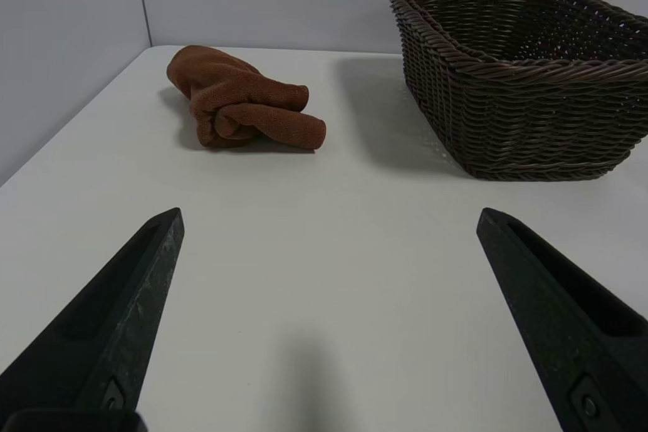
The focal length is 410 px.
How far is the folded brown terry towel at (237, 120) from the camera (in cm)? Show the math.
True size ~ 7.3 cm
Edges: (226, 149), (259, 71)
Size in pixels = sqrt((259 - 226)**2 + (149 - 71)**2) = 85 px
Depth = focal length * true size / size in pixels = 410 * 7.3 / 85 = 35.2 cm
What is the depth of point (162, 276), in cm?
10.3
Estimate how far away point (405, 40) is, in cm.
43.9
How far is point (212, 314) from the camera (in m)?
0.227
